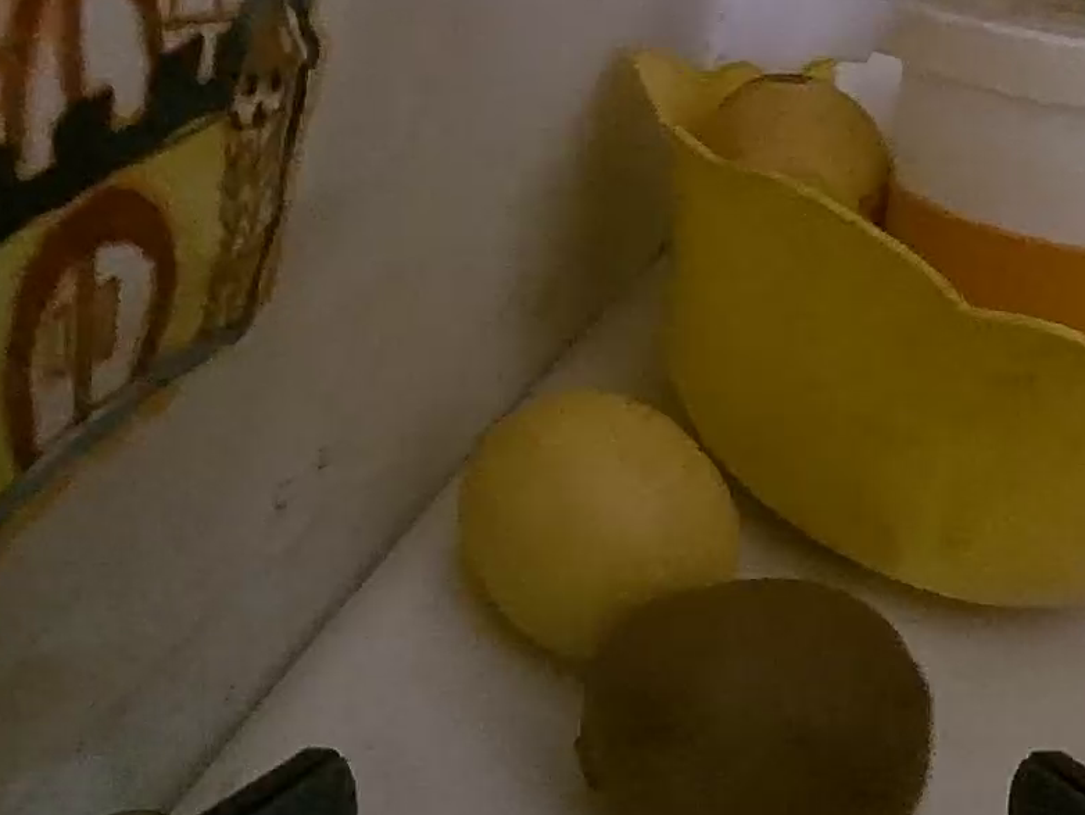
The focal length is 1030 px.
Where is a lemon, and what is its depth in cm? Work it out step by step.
Location: (591, 508)
Edges: (473, 577), (701, 450)
Size in the image = √((701 − 473)² + (577 − 450)²) = 261 px
True size ≈ 5.2 cm
Distance from the camera = focal length × true size ÷ size in the image = 1030 × 5.2 ÷ 261 = 20.5 cm
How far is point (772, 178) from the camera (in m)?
0.195
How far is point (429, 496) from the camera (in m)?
0.233
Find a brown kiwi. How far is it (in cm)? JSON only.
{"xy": [754, 728], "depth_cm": 15.8}
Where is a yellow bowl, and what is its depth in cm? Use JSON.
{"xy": [969, 453], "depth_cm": 21.0}
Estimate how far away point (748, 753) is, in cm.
15.7
